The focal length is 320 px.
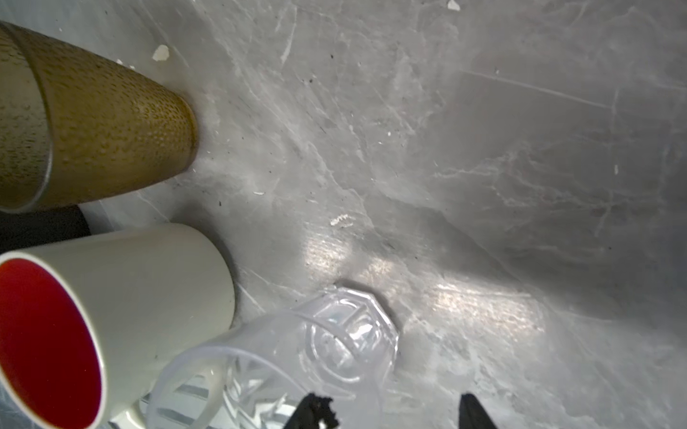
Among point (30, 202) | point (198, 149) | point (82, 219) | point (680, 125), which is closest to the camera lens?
point (680, 125)

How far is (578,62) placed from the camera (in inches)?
4.96

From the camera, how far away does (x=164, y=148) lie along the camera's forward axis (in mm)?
191

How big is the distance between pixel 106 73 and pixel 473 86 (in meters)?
0.171

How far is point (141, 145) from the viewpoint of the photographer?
0.177 m

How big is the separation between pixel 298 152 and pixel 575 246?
14.9 cm

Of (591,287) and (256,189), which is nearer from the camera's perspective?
(591,287)

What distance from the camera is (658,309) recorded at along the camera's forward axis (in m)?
0.123

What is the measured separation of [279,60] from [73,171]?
0.105 meters

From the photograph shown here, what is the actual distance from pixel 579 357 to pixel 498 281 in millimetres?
51

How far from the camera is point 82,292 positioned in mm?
150

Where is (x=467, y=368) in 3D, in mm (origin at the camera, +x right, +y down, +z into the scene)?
(68, 78, 164)

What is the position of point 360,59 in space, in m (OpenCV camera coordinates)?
(0.010, -0.073, 0.166)

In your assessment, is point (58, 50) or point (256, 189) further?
point (256, 189)

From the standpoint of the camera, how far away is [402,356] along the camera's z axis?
0.585 ft

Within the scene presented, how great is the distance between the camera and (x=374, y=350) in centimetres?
17.2

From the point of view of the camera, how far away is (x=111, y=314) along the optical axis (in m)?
0.154

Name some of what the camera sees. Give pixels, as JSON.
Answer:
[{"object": "clear glass", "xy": [344, 338]}]
